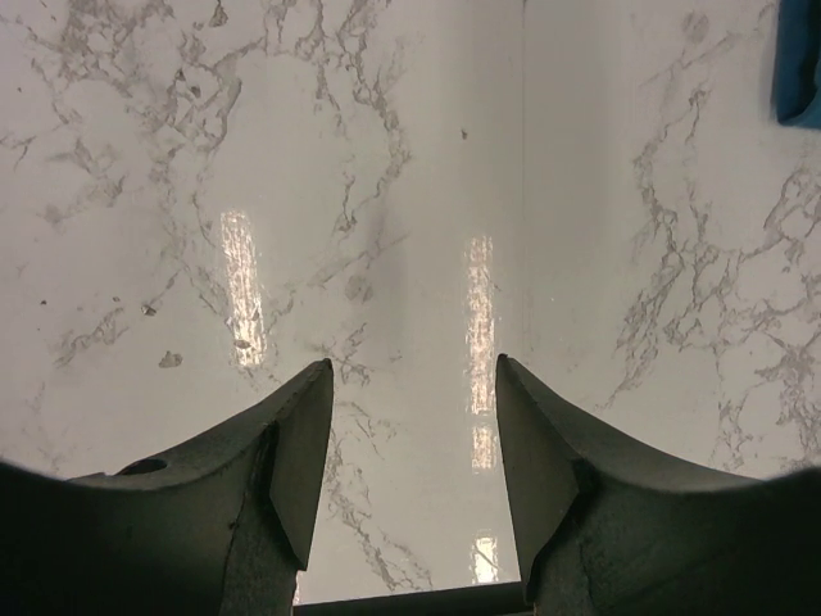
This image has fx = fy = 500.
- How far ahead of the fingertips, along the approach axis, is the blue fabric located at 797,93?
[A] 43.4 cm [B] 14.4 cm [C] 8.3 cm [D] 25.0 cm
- [B]
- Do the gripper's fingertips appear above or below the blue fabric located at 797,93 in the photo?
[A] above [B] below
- [B]
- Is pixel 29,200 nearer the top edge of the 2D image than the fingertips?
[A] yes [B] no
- [A]
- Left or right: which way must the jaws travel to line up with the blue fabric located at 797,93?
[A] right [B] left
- [A]
